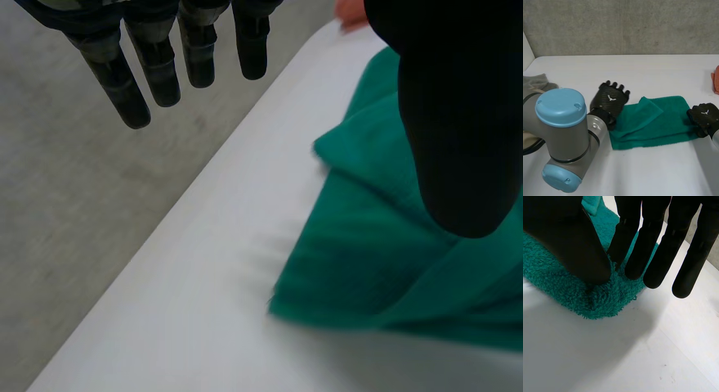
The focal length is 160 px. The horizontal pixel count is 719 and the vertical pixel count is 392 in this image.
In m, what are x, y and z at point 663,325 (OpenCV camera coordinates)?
(0.047, 0.035, 0.175)

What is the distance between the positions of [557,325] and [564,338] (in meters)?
0.01

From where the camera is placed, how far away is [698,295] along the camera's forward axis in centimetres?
28.4

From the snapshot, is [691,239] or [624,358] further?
[691,239]

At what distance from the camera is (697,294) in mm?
283

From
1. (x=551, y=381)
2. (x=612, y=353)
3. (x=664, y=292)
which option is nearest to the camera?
(x=551, y=381)

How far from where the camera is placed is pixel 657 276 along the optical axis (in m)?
0.13

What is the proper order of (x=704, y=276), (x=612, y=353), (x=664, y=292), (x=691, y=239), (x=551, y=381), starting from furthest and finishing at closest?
(x=691, y=239) → (x=704, y=276) → (x=664, y=292) → (x=612, y=353) → (x=551, y=381)

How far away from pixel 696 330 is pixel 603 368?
0.14 metres

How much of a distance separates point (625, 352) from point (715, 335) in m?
0.16

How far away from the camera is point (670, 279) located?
266 millimetres

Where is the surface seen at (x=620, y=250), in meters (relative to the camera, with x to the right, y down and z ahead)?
(-0.001, -0.036, 0.135)

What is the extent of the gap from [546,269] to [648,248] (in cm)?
8.5

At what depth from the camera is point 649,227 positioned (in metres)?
0.13

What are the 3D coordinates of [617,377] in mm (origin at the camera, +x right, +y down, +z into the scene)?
(-3, 59, 115)

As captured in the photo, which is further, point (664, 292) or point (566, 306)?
point (664, 292)

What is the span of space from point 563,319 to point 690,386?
0.411 ft

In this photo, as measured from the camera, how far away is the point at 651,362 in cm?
13.7

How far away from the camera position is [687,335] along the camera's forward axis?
186 mm

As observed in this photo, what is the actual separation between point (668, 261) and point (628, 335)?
0.07 meters

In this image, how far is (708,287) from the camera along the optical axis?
1.140 feet

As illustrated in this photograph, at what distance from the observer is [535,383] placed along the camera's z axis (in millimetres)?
93

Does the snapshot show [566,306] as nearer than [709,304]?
Yes
